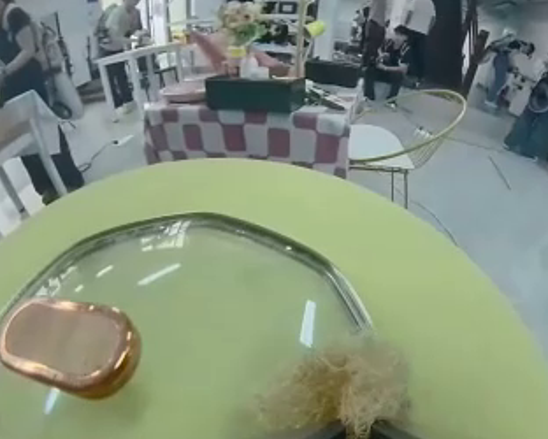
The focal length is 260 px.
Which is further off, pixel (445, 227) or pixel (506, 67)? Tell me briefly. Pixel (506, 67) is deeper.
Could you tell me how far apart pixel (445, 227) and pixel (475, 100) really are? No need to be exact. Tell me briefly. It comes to 441 cm.
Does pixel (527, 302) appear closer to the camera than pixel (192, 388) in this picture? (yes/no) No
